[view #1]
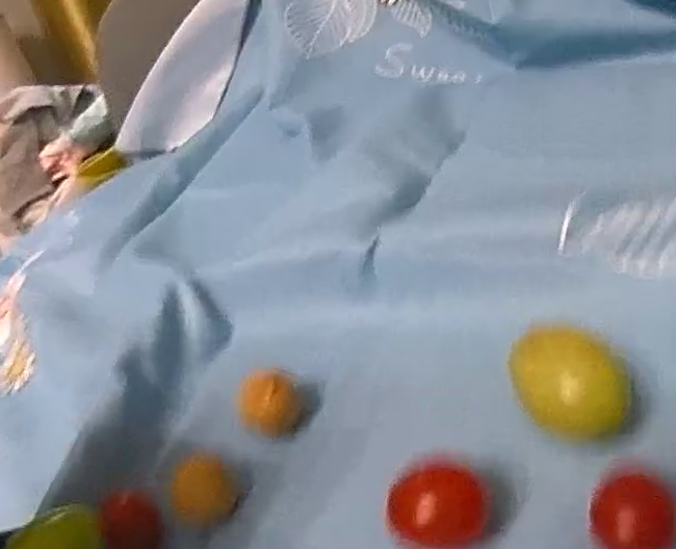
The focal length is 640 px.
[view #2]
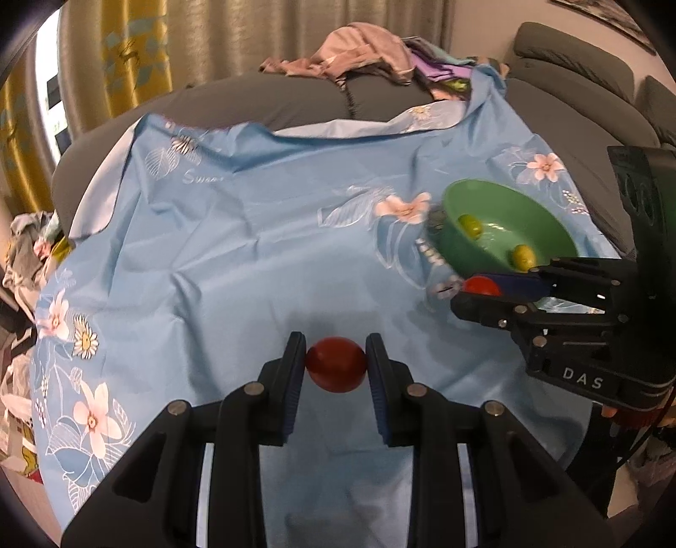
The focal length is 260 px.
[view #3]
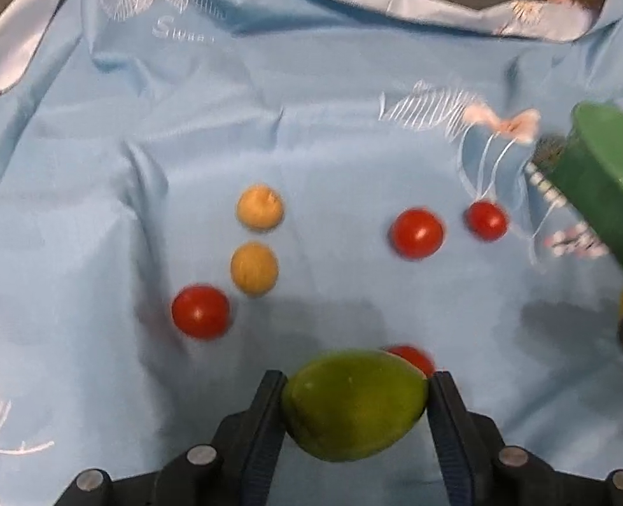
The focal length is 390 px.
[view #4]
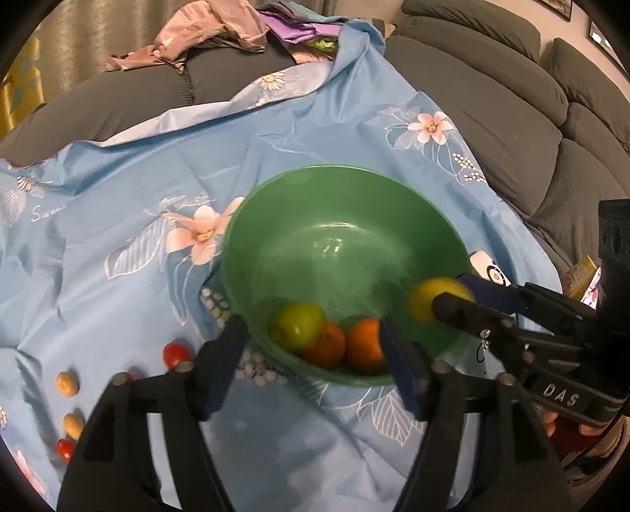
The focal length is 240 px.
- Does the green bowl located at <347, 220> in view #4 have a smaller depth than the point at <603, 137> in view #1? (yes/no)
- Yes.
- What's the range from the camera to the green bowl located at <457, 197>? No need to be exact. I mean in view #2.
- 13 inches.
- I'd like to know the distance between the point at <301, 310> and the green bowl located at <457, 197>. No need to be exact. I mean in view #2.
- 10 inches.
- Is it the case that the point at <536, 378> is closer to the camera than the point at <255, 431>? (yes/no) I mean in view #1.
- Yes.
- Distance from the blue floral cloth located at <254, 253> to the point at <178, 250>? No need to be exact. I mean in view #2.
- 5 inches.
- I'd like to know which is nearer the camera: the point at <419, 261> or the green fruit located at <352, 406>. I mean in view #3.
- The green fruit located at <352, 406>.
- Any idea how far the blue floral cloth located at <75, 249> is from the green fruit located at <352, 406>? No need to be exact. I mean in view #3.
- 7 inches.
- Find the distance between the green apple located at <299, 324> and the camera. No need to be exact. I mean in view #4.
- 6 inches.
